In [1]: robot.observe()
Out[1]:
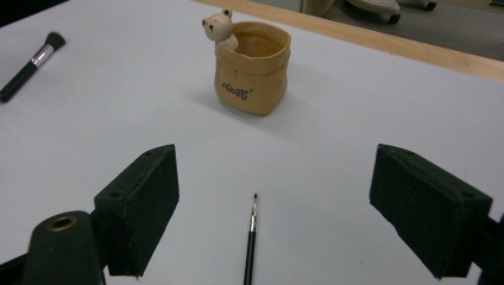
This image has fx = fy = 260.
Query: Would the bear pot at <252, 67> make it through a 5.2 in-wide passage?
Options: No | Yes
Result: Yes
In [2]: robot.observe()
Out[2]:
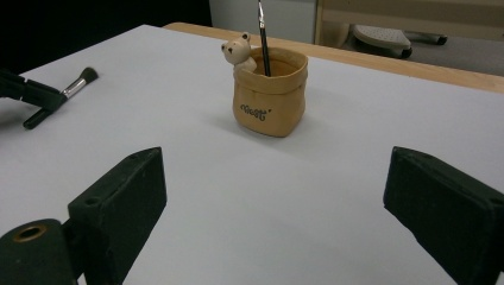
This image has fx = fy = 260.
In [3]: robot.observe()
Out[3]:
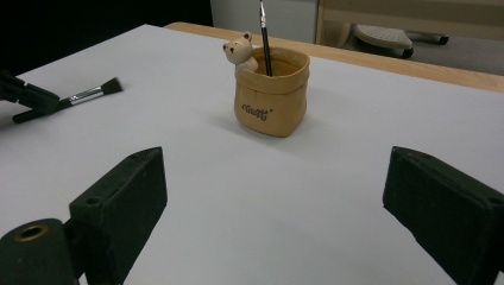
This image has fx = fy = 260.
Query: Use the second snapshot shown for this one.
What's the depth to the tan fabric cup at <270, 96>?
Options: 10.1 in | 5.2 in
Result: 10.1 in
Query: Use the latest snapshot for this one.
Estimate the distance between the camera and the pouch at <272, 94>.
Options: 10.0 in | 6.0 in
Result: 10.0 in
